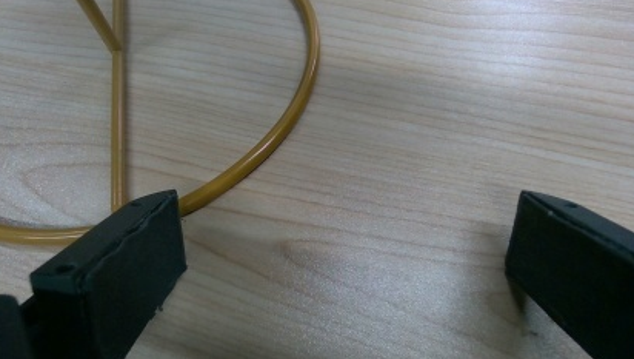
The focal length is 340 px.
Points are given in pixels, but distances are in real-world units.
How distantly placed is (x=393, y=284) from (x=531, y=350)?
0.04 meters

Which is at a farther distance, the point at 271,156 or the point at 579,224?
the point at 271,156

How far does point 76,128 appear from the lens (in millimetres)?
119

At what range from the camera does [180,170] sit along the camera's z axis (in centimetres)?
11.1

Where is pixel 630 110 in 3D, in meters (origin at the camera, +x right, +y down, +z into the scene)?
(0.116, -0.026, 0.124)

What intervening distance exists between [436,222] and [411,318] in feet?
0.10

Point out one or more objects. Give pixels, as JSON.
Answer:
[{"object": "gold ring", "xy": [274, 137]}]

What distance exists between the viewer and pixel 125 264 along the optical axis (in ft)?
0.20

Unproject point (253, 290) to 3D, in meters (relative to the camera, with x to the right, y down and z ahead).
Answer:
(-0.018, 0.032, 0.095)

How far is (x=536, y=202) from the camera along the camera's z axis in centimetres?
7.3

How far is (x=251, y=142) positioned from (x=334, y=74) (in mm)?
44

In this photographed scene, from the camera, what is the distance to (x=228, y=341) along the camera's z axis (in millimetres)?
89

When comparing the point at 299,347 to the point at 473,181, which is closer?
the point at 299,347

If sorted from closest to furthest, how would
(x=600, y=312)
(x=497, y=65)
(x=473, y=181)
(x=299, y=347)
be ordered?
(x=600, y=312) → (x=299, y=347) → (x=473, y=181) → (x=497, y=65)

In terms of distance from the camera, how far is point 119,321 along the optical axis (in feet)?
0.20

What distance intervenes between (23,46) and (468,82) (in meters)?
0.18

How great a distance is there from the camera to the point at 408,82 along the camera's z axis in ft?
0.42

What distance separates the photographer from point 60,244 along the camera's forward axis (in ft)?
0.33
